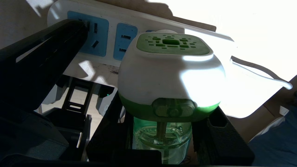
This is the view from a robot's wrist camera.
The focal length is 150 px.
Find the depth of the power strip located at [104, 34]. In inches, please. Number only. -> 6.6
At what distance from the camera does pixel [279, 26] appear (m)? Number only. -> 0.180
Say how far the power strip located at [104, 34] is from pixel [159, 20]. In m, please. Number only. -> 0.062
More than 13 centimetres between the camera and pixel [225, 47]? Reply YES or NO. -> YES.
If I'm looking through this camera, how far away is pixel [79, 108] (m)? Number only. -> 0.763
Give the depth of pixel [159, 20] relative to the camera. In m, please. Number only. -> 0.164
